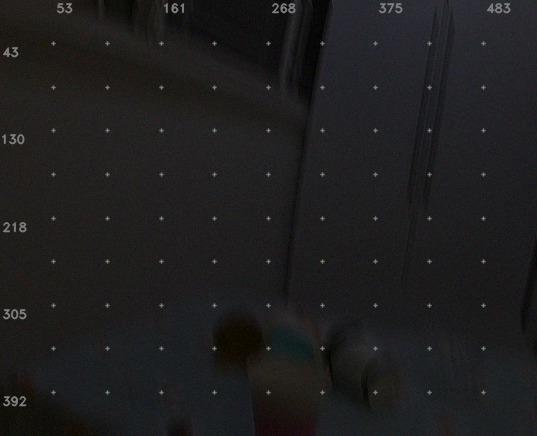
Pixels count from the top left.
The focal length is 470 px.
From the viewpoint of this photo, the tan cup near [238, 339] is 61.9 cm away.
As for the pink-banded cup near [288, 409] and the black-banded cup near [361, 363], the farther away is the black-banded cup.
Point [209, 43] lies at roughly 136.6 cm from the camera.
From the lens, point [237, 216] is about 164.1 cm away.
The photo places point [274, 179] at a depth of 186.0 cm.
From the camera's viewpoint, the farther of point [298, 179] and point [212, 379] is point [298, 179].
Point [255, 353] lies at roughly 61.7 cm from the camera.
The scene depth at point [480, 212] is 168.1 cm.
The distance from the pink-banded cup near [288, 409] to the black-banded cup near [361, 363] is 19.2 cm.
